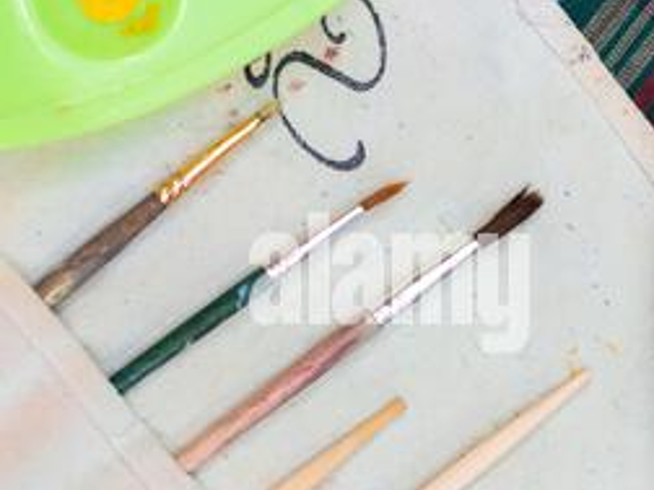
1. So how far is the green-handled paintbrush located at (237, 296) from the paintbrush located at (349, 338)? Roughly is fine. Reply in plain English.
A string stretched from the green-handled paintbrush located at (237, 296) to the paintbrush located at (349, 338) would measure 29 mm.
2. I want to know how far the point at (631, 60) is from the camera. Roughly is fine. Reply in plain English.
Looking through the camera, the point at (631, 60) is about 573 mm away.
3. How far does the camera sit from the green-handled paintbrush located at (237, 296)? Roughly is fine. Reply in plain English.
Seen from the camera, the green-handled paintbrush located at (237, 296) lies at a depth of 550 mm.
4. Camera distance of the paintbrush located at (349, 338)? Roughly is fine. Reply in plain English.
The paintbrush located at (349, 338) is at a depth of 554 mm.
